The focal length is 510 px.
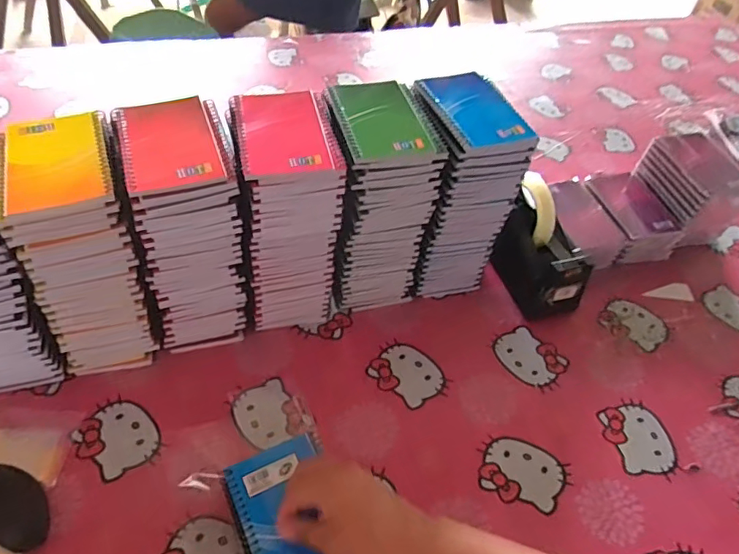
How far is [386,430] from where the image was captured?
1.828ft

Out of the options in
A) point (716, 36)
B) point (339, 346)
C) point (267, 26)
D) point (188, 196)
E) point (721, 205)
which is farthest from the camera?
point (267, 26)

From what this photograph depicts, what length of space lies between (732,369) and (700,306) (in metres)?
0.094

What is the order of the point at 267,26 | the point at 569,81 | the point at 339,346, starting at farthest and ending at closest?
1. the point at 267,26
2. the point at 569,81
3. the point at 339,346

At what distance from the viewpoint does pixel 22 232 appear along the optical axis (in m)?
0.414

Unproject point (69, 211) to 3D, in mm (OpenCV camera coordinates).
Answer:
(-250, -54, 420)

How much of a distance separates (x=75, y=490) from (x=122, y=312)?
0.174 m

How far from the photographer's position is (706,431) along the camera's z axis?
0.595 meters

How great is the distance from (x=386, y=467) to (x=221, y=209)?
0.307 m

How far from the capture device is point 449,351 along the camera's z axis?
0.630 meters

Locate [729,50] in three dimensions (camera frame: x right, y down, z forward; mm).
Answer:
(845, -532, 1235)

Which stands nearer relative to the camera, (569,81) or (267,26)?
(569,81)

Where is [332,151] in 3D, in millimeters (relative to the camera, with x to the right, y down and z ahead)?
(-35, -118, 482)

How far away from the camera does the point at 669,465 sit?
56.3cm

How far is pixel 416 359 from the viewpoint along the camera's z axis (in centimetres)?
61.6

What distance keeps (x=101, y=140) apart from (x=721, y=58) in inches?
53.68

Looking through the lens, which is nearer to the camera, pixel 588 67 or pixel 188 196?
pixel 188 196

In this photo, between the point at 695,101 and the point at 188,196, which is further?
the point at 695,101

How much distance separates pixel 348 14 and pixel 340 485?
1.791 meters

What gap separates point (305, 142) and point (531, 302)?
14.19 inches

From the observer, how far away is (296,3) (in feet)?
5.727

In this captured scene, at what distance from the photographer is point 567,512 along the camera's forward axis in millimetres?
521

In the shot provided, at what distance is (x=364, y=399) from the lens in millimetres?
578
